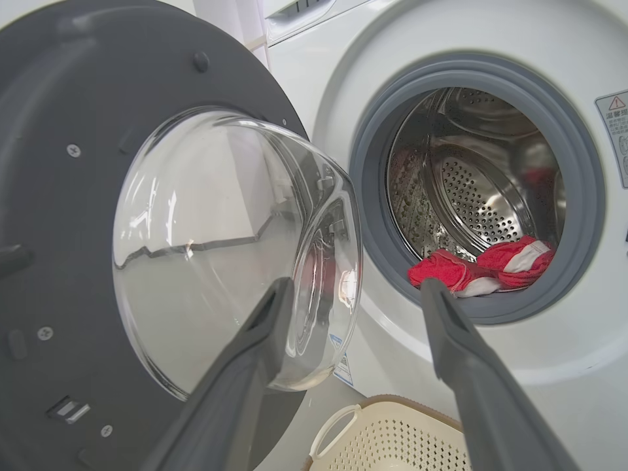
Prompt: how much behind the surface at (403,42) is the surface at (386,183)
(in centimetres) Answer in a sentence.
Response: I'd say 17.1 centimetres.

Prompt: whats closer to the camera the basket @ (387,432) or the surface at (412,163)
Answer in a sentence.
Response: I'd say the basket @ (387,432).

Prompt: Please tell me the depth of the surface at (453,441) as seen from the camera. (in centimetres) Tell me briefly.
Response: Depth: 44.7 centimetres.

